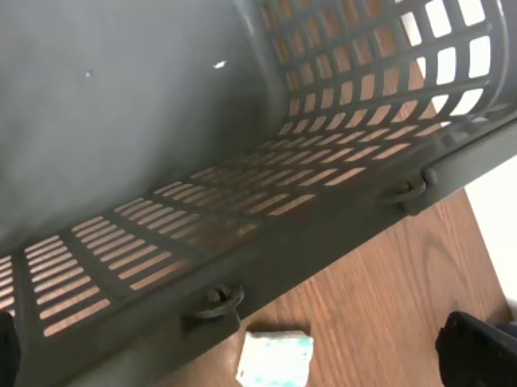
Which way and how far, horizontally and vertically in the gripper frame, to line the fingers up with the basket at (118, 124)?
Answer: Left by 9.4 cm, then down by 5.2 cm.
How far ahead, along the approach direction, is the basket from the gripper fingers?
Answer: 30.4 cm.
